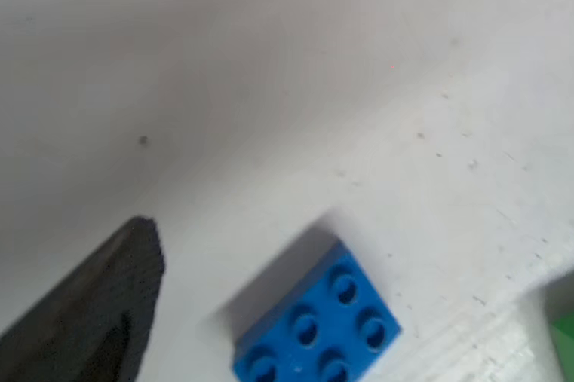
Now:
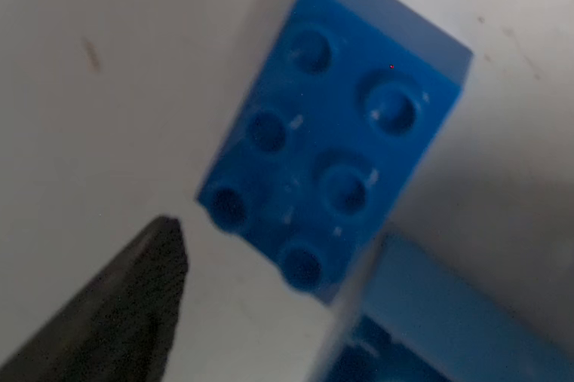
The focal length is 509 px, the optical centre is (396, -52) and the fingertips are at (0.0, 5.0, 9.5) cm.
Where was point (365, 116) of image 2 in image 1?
[360, 332]
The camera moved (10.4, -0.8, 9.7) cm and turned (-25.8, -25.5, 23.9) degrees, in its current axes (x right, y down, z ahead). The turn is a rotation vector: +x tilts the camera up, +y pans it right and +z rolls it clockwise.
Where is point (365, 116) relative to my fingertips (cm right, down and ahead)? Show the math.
Same point in image 1: (360, 332)
Lens distortion: small
With the camera's turn undone = (360, 332) rotated by (25.8, 25.5, -23.9) degrees = (684, 15)
Shift in x = 684 − 365 = 319 px
Pixels from centre = 684 − 396 = 288 px
Depth = (focal length × move right − pixels from centre × move ahead) ÷ shift = (509 × 10.4 − 288 × 9.7) ÷ 319 = (5293.6 − 2793.6) ÷ 319 = 2500 ÷ 319 = 7.8 cm
Right of the camera ≈ -0.5 cm
Down from the camera ≈ 2.4 cm
From the fingertips = (right, down, depth) − fingertips = (-0.5, 2.4, 7.8) − (0.0, 5.0, 9.5) = (-0.5, -2.6, -1.7) cm
Would the fingertips close on that exact spot? no
